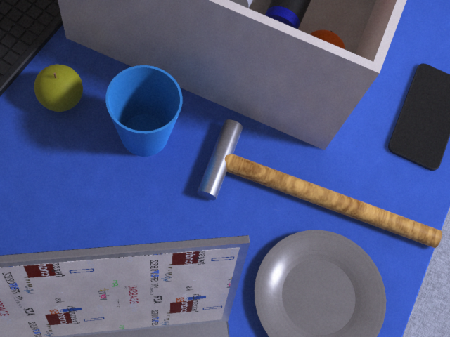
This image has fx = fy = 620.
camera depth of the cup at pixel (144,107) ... 83.5 cm.
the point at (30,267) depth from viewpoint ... 55.6 cm.
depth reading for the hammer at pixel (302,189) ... 81.5 cm.
